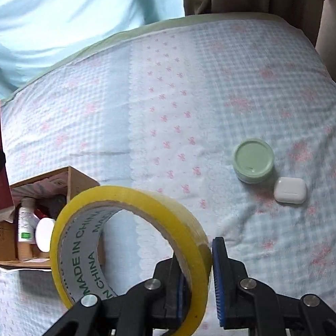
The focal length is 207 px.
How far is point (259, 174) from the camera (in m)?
0.31
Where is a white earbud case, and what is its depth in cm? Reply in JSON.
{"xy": [290, 191], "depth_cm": 32.1}
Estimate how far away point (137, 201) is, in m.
0.08
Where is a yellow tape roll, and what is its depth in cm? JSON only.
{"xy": [130, 254], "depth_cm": 34.8}
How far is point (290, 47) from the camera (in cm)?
42.0
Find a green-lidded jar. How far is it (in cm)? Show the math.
Position in the image: (253, 160)
Endpoints: (232, 161), (274, 161)
Size in pixels = 274 − 232 = 42 px
True size ≈ 6.8 cm
Distance from the camera = focal length × true size ÷ size in pixels = 207 × 6.8 ÷ 42 = 33.5 cm
